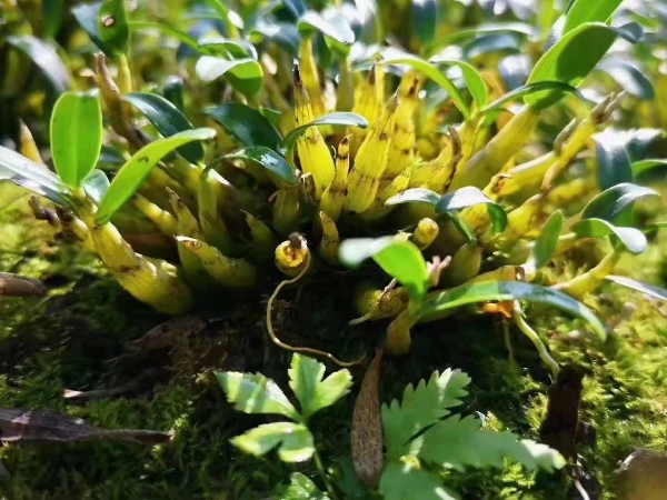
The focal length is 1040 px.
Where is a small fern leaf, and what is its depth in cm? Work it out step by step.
Location: (479, 447)
Endpoints: (414, 440), (564, 459)
Size in the image = √((564 - 414)² + (459 - 440)²) = 151 px
True size ≈ 3.4 cm
Distance = focal length × true size / size in the image = 1040 × 3.4 / 151 = 23.4 cm
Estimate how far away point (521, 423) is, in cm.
26.9
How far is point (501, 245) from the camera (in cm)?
30.1
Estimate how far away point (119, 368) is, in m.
0.283
